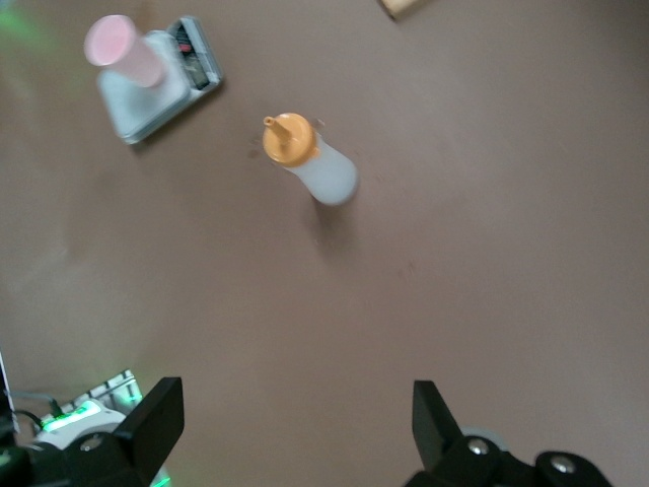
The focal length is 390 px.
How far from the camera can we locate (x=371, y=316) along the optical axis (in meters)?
0.511

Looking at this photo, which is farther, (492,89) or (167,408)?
(492,89)

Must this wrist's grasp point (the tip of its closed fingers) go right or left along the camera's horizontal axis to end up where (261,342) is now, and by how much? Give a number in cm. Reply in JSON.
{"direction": "left", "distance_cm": 8.2}

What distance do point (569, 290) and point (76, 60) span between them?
91.3 cm

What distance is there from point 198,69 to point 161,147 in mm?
141

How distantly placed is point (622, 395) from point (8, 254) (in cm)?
98.8

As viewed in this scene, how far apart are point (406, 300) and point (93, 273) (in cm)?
53.0

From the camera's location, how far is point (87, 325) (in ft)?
2.164

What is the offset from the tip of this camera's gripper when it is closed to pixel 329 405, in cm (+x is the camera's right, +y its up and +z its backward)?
(1.4, -15.1, -35.0)

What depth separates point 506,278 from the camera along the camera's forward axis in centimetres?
46.5

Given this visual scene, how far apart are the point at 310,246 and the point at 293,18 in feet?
1.174

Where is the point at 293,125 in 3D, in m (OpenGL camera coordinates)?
(-0.033, 0.120, -0.392)

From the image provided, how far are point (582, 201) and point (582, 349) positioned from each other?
168 millimetres

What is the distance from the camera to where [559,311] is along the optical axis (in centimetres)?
44.4

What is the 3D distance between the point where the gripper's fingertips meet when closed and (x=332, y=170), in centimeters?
33.0

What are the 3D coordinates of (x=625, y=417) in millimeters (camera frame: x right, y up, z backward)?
(317, -183, -413)

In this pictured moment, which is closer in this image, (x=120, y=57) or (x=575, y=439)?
(x=575, y=439)

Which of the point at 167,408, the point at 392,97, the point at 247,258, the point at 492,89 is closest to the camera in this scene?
the point at 167,408

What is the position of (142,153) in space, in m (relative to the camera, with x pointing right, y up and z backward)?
(-0.315, 0.156, -0.667)

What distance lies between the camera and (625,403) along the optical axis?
41.4 cm

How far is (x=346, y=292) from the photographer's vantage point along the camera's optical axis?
20.66 inches

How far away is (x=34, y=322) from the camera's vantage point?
0.699m

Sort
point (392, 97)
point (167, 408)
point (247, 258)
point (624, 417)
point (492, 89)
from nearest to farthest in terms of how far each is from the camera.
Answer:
point (167, 408), point (624, 417), point (492, 89), point (392, 97), point (247, 258)

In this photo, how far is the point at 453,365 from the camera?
1.548 ft

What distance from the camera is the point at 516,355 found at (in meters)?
0.452

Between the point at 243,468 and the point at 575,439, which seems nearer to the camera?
the point at 575,439

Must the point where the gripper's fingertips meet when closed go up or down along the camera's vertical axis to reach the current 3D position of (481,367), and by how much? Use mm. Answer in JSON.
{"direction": "down", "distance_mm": 85}
